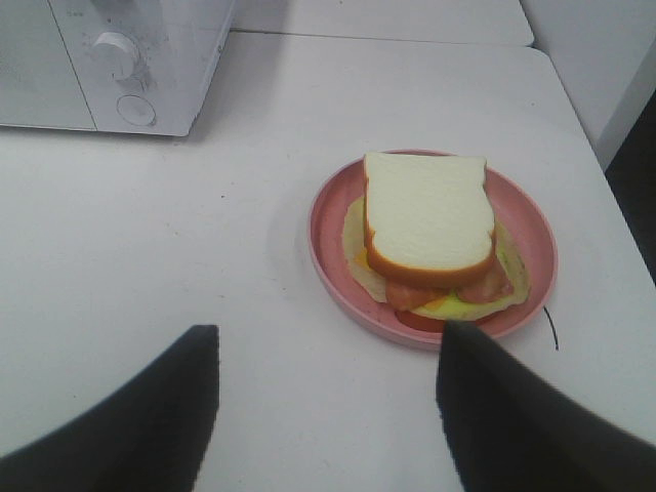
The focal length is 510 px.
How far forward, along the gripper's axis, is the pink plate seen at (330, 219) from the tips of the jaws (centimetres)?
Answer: 32.0 cm.
